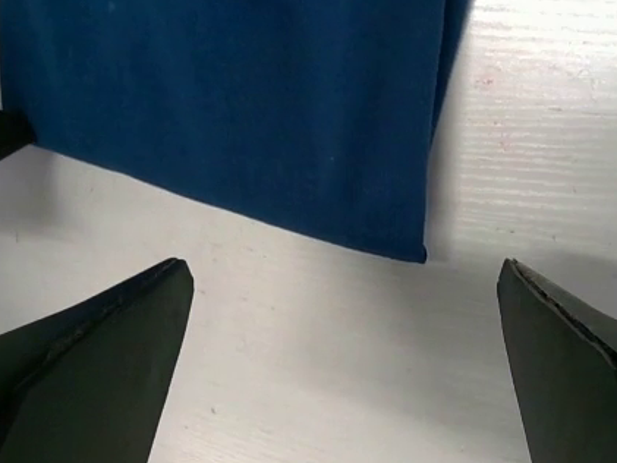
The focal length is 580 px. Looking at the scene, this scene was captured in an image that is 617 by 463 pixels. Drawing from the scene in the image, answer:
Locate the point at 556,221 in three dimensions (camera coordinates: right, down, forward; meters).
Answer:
(0.083, -0.003, 0.186)

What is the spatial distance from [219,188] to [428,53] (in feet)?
0.35

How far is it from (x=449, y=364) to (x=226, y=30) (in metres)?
0.16

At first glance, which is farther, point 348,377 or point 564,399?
point 348,377

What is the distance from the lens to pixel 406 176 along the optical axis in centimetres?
20.3

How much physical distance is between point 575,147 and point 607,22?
0.04 m

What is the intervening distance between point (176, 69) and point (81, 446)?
0.17 metres

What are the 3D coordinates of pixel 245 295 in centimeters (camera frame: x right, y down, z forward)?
(-2.7, 2.8, 26.0)

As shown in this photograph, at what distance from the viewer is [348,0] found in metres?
0.20

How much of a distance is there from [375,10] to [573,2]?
0.211 feet

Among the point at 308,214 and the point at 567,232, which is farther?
the point at 308,214

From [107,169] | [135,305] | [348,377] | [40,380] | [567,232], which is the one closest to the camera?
[40,380]

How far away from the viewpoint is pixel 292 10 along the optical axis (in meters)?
0.21

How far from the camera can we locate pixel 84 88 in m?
0.27

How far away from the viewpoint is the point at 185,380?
0.29 meters

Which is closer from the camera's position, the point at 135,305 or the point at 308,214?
the point at 135,305

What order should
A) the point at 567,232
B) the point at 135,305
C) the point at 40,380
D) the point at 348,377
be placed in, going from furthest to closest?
the point at 348,377 > the point at 567,232 > the point at 135,305 > the point at 40,380

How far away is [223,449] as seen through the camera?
0.964 feet

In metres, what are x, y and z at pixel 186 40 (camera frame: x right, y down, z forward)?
(-0.048, -0.077, 0.233)

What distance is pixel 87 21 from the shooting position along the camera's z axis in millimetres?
257

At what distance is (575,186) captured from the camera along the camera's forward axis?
0.18 m

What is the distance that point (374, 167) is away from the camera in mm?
208

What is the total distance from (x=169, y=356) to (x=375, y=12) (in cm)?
13.0
